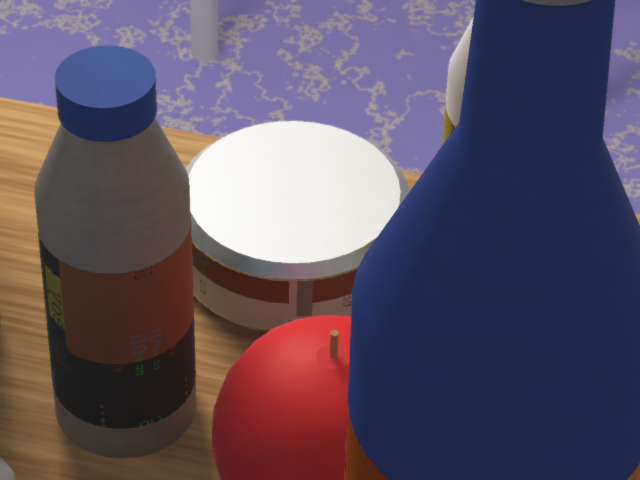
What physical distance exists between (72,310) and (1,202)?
147 mm

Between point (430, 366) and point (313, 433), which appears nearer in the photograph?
point (430, 366)

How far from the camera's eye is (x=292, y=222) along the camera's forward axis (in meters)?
0.746

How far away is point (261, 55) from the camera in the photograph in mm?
2173

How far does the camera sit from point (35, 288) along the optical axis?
0.769 m

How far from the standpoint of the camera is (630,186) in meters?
2.034

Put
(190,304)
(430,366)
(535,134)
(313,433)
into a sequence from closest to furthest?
(535,134) → (430,366) → (313,433) → (190,304)

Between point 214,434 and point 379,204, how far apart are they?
0.129 metres

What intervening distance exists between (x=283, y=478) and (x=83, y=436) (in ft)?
0.317

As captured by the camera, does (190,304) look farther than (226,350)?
No

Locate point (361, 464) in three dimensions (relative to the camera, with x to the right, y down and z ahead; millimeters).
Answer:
(10, 55, 519)

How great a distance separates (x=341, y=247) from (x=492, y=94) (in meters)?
0.294

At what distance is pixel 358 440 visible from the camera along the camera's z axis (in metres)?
0.517

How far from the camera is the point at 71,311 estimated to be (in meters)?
0.668

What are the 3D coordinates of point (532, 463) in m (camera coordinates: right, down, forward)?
(0.049, 0.051, 0.485)

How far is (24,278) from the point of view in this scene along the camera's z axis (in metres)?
0.773

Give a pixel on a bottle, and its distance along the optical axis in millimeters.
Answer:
(116, 260), 648 millimeters

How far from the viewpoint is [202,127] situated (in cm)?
208.7
